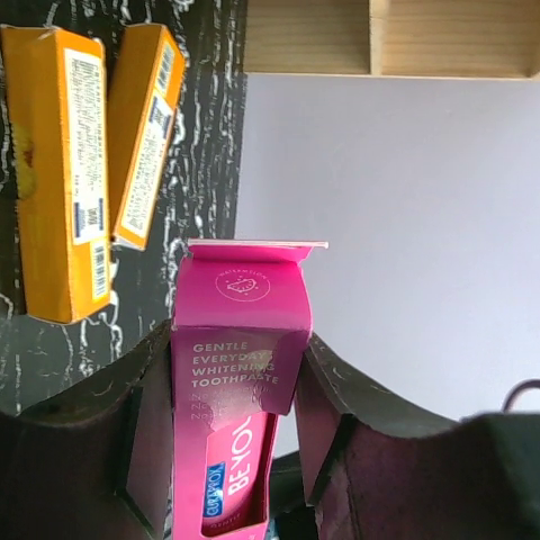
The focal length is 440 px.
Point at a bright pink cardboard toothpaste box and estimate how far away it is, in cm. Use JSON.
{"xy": [241, 317], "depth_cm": 11.1}
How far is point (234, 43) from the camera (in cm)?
65.0
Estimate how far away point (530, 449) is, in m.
0.034
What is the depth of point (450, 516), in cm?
4.6
